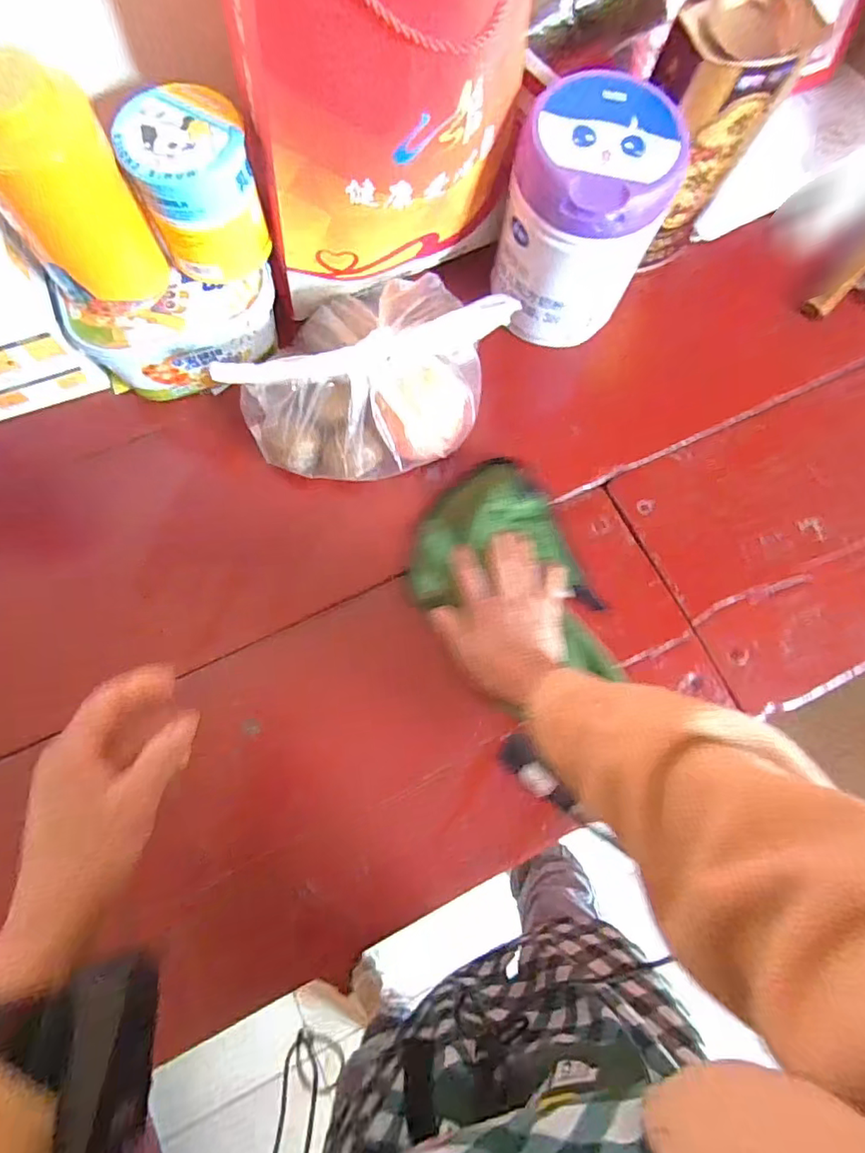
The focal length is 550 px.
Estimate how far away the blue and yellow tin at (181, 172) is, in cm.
44.3
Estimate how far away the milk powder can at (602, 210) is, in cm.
49.9
